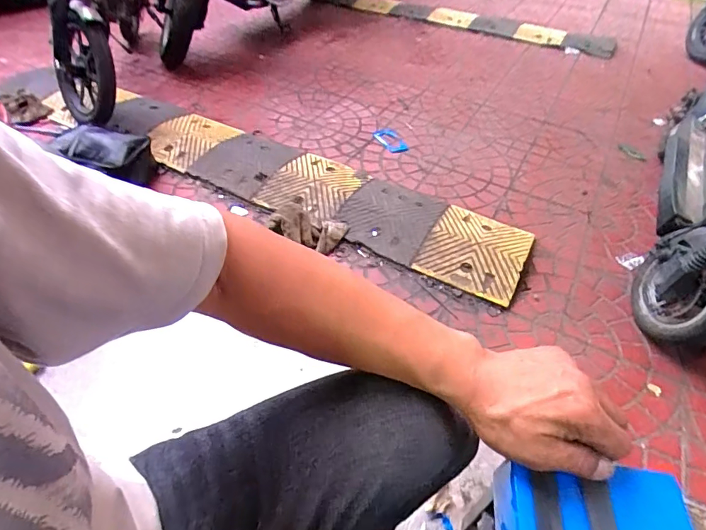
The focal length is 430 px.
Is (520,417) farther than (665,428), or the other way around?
(665,428)

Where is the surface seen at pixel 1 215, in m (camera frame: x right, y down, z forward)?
(-0.173, -0.025, 0.213)

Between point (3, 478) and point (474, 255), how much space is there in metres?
1.03

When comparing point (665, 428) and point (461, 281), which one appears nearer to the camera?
point (665, 428)

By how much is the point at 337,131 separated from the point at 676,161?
1.04 meters

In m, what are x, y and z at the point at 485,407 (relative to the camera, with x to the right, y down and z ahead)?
(0.107, 0.114, 0.350)

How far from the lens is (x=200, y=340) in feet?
2.97

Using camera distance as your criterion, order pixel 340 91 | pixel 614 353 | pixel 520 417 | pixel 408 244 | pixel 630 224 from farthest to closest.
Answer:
pixel 340 91, pixel 630 224, pixel 408 244, pixel 614 353, pixel 520 417

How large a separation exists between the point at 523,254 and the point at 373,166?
0.57 metres

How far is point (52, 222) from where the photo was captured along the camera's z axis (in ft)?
0.76

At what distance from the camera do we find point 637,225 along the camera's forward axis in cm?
128.1

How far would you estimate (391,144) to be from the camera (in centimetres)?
155.0

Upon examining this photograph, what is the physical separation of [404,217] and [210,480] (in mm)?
925

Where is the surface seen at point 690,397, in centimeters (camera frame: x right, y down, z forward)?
(68.1, 26.8, 87.5)

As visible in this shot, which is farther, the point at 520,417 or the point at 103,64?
the point at 103,64

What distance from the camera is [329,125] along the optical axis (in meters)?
1.58

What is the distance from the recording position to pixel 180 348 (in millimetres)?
889

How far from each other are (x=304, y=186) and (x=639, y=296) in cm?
89.5

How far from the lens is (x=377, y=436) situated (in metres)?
0.36

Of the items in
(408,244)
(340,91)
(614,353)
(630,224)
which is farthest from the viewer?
(340,91)

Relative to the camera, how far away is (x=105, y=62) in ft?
4.44

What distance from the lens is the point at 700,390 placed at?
2.913 feet

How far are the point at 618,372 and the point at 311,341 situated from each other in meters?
0.83
